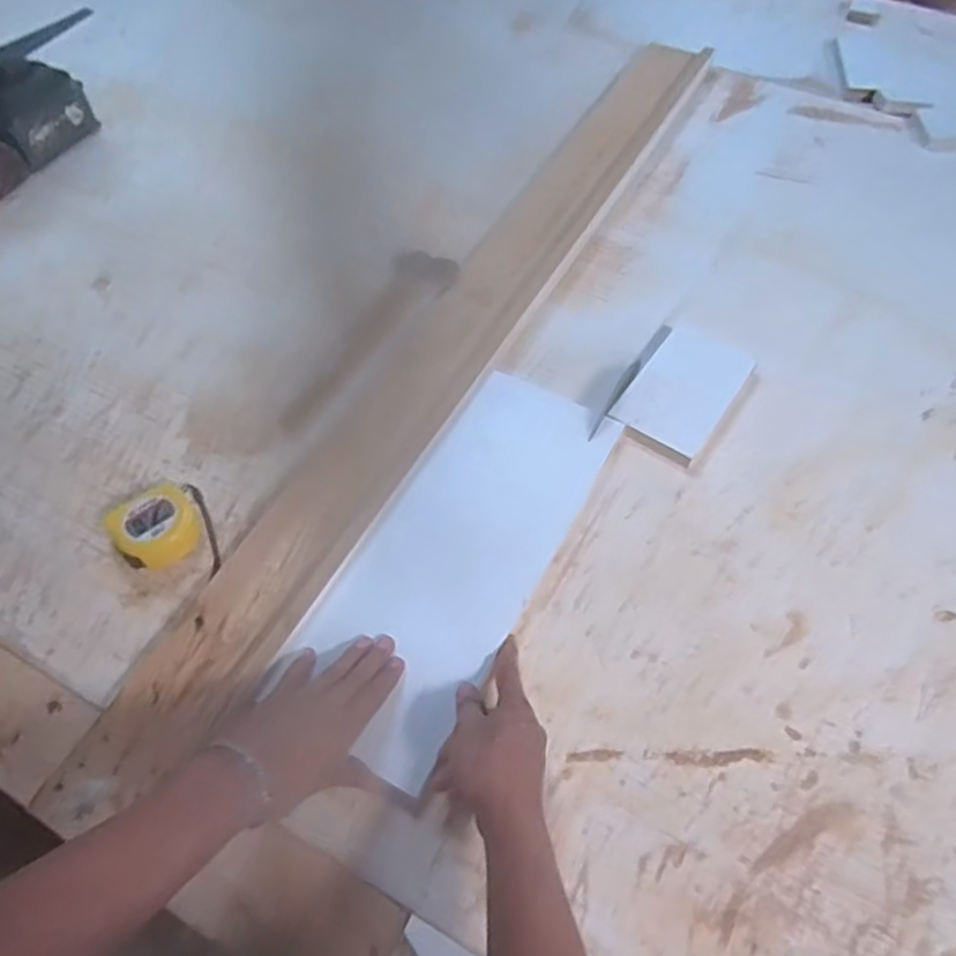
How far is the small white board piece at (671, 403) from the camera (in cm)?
81.3
